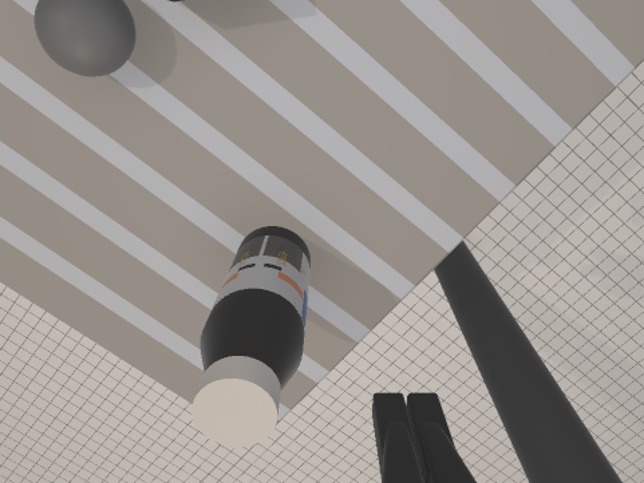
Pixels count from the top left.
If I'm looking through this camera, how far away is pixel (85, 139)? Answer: Approx. 0.27 meters
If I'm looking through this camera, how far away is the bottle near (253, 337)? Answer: Approx. 0.19 meters
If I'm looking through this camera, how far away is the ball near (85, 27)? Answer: Approx. 0.21 meters
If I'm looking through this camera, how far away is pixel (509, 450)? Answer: Approx. 1.40 meters
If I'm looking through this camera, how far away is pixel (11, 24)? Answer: Approx. 0.25 meters
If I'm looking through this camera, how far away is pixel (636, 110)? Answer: Approx. 1.05 meters
